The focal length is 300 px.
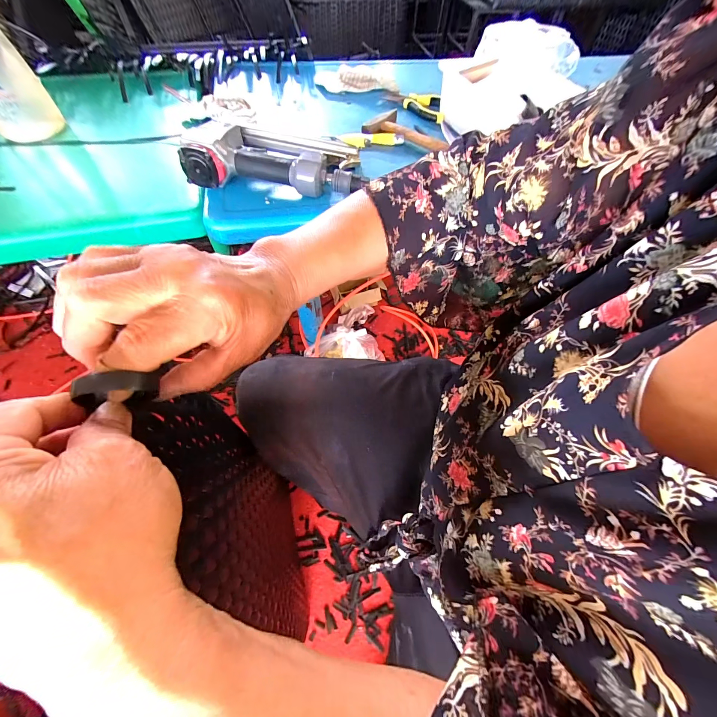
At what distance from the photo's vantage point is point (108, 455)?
0.342 ft

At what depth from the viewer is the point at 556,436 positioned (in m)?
0.174

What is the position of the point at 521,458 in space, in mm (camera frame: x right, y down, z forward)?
(103, 63, 192)

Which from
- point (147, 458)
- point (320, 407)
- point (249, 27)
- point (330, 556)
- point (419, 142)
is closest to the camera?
point (147, 458)

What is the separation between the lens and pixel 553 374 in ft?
0.643

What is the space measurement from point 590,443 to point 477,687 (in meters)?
0.116

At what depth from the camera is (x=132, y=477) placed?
0.104 meters

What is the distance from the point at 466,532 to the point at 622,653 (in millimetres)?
91

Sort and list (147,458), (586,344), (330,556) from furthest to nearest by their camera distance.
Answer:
(330,556) > (586,344) > (147,458)

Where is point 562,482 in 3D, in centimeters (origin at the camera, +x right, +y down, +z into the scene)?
(11.2, 6.8, 16.8)

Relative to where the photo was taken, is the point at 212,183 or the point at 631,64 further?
the point at 212,183

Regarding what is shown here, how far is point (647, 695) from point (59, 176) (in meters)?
0.934

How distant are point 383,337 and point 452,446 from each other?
0.716 meters

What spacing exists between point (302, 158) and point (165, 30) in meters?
1.715

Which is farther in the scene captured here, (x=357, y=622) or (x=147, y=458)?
(x=357, y=622)

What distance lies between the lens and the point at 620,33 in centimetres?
135.5

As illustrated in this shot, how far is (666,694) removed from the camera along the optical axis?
11.0 centimetres

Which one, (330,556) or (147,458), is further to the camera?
(330,556)

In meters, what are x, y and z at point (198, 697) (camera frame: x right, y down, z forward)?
(-0.043, 0.091, 0.082)

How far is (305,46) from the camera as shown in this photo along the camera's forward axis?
0.741 meters

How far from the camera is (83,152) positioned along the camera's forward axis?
1.856ft

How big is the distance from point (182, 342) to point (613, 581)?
0.696ft

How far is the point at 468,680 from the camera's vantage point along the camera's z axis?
0.120 m
